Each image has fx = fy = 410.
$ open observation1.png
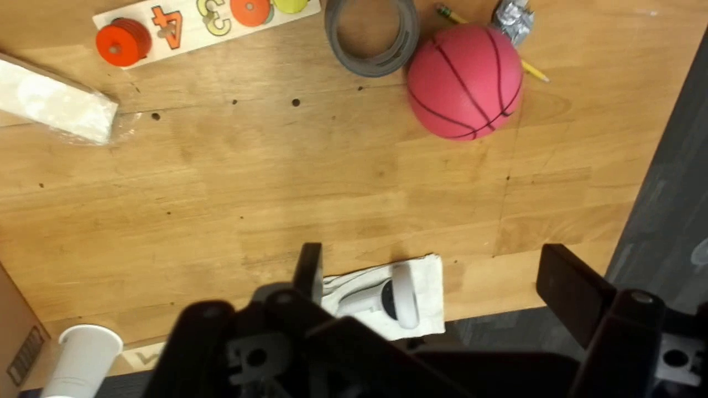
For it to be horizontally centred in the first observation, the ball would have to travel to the left.
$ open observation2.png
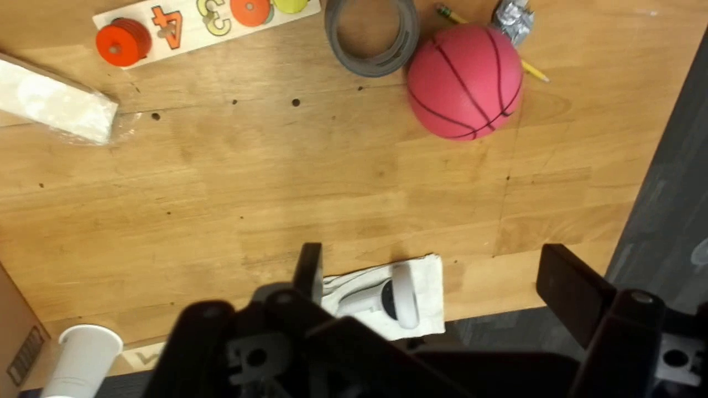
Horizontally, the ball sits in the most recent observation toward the right.
